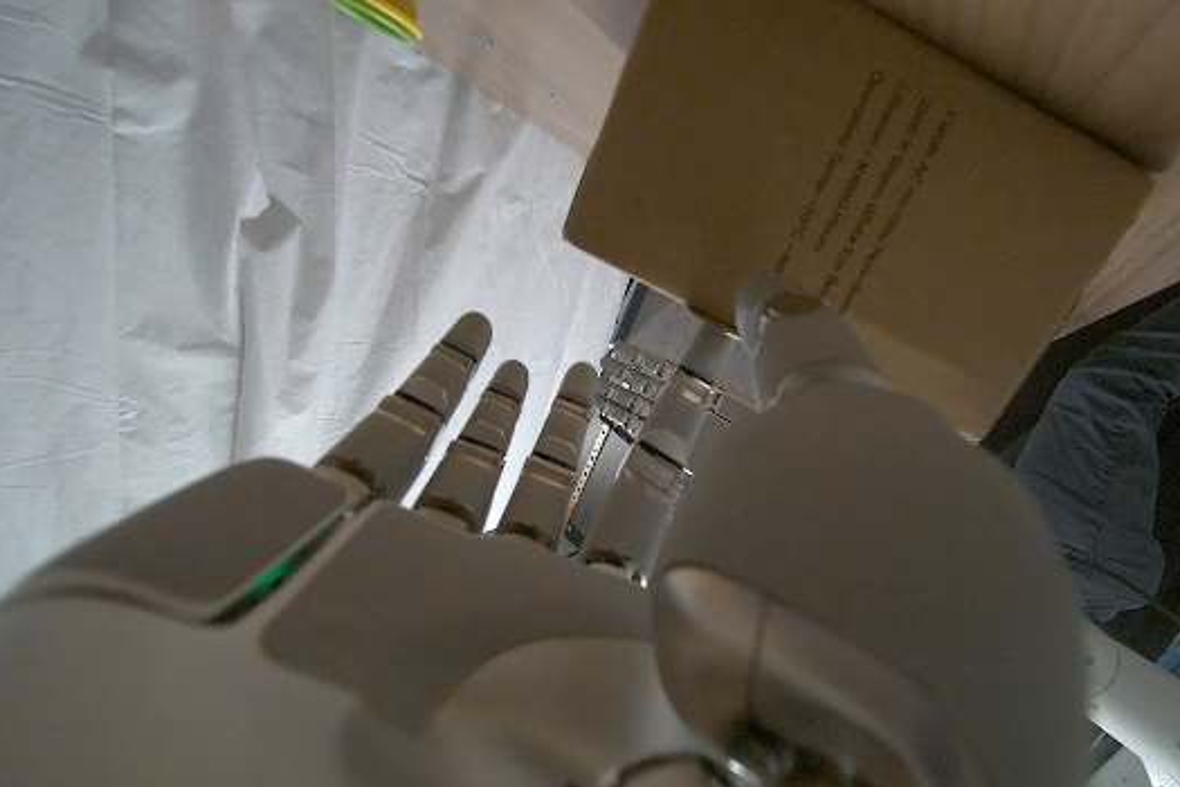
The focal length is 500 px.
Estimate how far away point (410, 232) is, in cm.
76.2
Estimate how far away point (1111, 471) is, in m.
1.10
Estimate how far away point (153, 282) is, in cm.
56.7
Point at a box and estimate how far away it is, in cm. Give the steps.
Position in the image: (812, 156)
Endpoints: (623, 72), (1067, 315)
Apparent size = √((1067 - 623)² + (315 - 72)²) = 506 px
True size ≈ 15.0 cm
Depth = focal length · true size / apparent size = 500 · 15.0 / 506 = 14.8 cm
